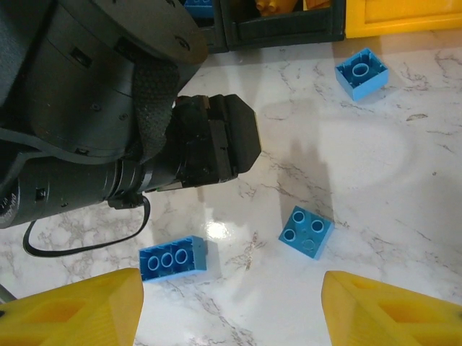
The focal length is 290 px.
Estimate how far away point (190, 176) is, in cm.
20.1
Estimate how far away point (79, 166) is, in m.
0.13
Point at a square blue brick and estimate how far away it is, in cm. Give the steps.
Location: (308, 232)
Edges: (286, 222), (326, 241)
Size in pixels = √((326 − 286)² + (241 − 222)²) = 44 px
Actual size ≈ 3.4 cm
Distance from the camera = focal length × actual size / size in pixels = 290 × 3.4 / 44 = 22.4 cm
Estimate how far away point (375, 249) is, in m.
0.21
